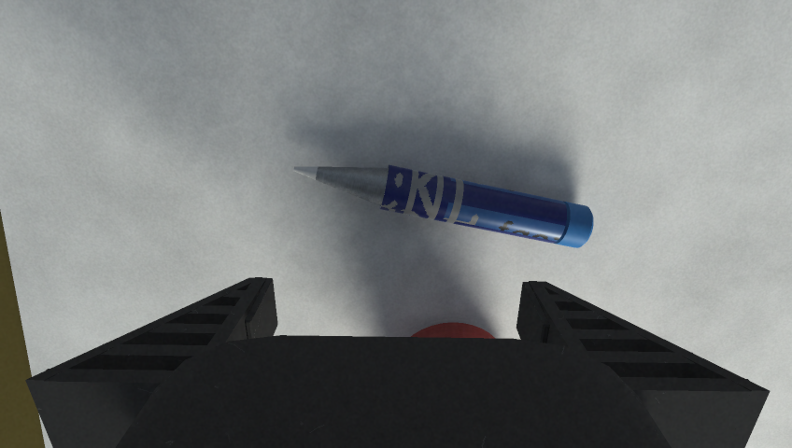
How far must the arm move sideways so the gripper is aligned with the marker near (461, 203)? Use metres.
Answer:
0.018 to the right
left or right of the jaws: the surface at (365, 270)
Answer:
left
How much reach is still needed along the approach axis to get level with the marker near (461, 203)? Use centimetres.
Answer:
1.7
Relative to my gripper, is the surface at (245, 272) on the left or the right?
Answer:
left
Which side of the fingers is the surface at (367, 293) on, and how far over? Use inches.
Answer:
0.4 to the left
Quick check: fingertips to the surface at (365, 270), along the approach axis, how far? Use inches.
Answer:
1.2
